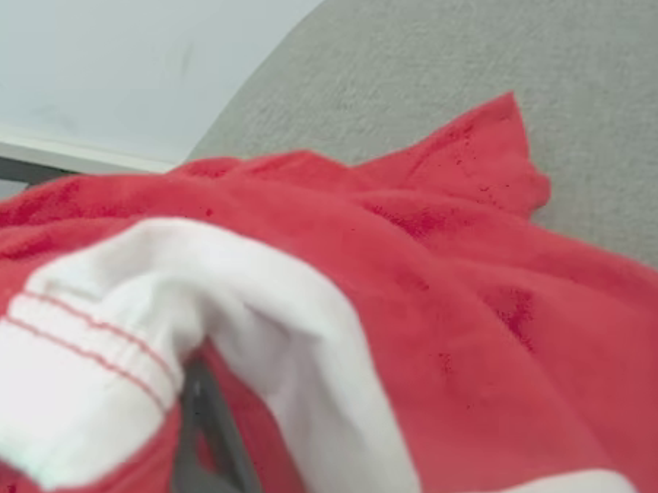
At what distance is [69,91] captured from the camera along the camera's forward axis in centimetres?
61.3

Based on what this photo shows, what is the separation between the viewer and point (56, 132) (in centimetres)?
64.6

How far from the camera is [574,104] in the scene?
29.5 cm

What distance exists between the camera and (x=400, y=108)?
0.31m

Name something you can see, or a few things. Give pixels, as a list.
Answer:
- garment (528, 394)

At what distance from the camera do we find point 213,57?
1.822ft
